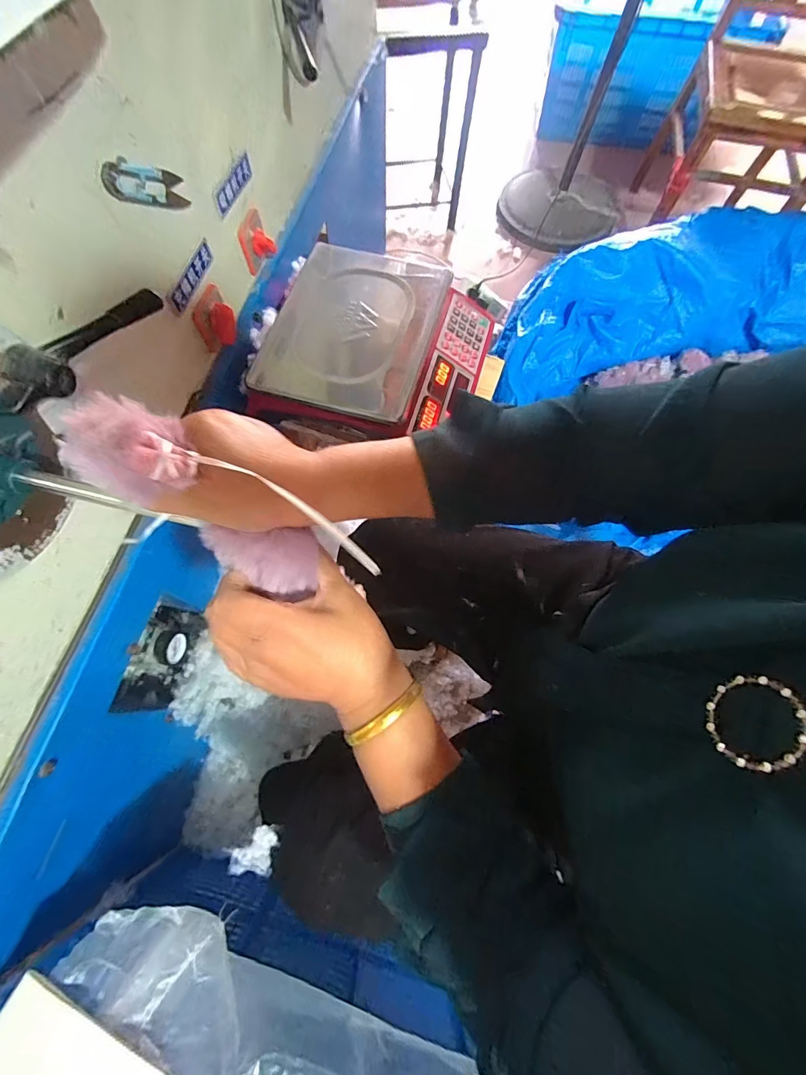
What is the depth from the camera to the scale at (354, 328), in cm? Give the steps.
Opposite edges: (262, 336), (478, 384)
Physical size across the view ≈ 35.2 cm
Size in pixels = √((478 − 262)² + (384 − 336)²) = 221 px
Focal length ≈ 410 px
Distance from the camera = focal length × physical size / size in pixels = 410 × 35.2 / 221 = 65.3 cm
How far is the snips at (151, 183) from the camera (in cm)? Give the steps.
Opposite edges: (100, 176), (191, 203)
Physical size across the view ≈ 9.2 cm
Size in pixels = √((191 − 100)² + (203 − 176)²) = 95 px
Distance from the camera = focal length × physical size / size in pixels = 410 × 9.2 / 95 = 39.7 cm
